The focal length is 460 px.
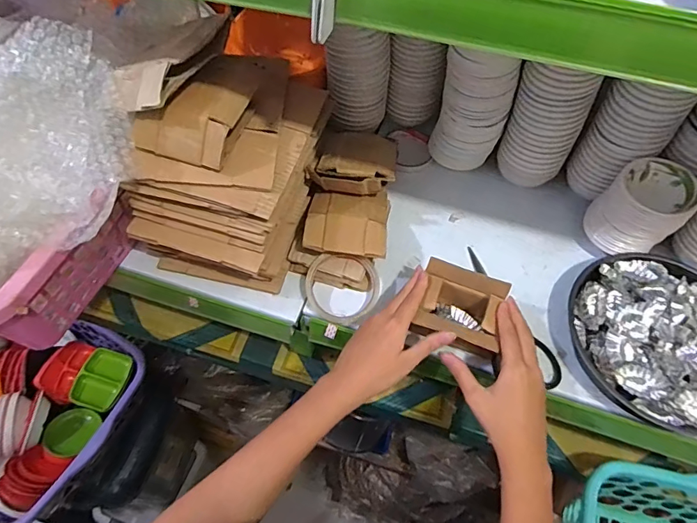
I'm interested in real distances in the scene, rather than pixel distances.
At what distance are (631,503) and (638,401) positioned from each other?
0.731 ft

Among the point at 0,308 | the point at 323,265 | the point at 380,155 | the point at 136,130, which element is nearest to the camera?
the point at 0,308

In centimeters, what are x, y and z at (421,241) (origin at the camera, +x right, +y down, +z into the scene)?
(10.0, -2.8, 62.7)

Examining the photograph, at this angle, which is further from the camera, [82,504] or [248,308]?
[82,504]

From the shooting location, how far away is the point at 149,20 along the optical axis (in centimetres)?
57.4

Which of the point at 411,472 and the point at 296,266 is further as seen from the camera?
the point at 411,472

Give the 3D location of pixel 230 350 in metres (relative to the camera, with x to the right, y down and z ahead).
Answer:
(-0.176, 0.132, 0.671)

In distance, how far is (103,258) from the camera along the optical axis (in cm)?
54.1

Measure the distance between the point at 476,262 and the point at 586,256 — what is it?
0.16 metres

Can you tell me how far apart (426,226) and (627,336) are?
0.889ft

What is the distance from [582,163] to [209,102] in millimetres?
491

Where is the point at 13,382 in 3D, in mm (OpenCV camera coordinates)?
(-577, 209, 764)

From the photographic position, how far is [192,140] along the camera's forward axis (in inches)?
17.85

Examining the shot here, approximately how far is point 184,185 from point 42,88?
144 millimetres

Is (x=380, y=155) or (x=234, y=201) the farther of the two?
(x=380, y=155)

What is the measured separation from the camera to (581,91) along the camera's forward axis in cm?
54.7

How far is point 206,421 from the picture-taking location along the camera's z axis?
1.09 meters

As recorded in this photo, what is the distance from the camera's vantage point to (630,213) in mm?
575

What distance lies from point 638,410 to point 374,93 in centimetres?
51.3

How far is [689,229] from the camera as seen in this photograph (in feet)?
1.93

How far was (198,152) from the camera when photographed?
0.46 meters

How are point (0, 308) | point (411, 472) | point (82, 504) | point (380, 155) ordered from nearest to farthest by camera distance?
point (0, 308)
point (380, 155)
point (82, 504)
point (411, 472)

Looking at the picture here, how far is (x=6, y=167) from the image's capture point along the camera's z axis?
1.390ft
